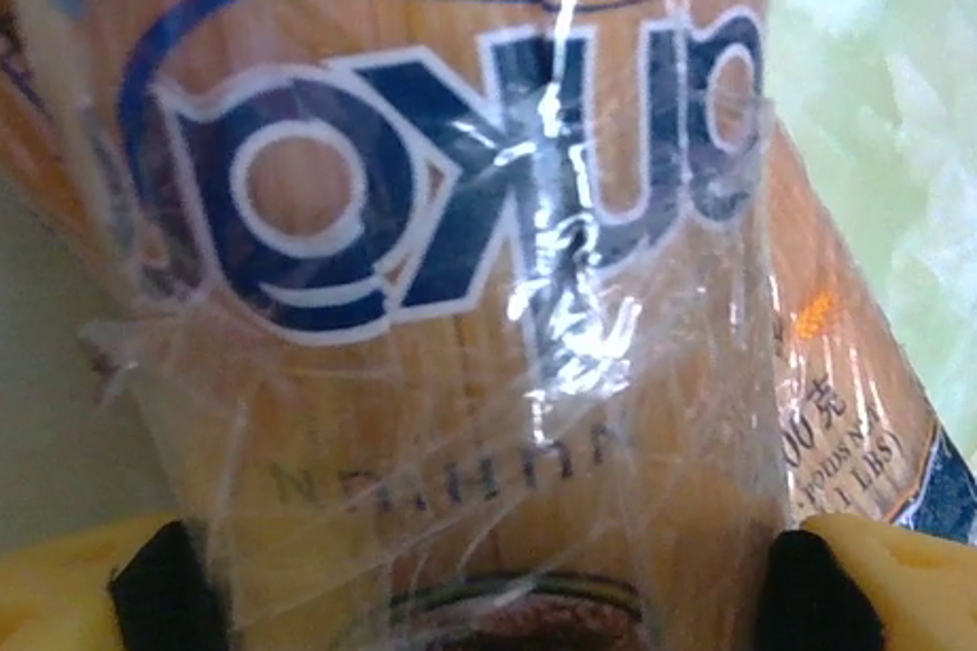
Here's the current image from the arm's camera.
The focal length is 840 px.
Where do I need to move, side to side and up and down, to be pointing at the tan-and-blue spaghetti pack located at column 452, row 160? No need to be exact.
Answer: 0.00 metres left, 0.05 metres up.
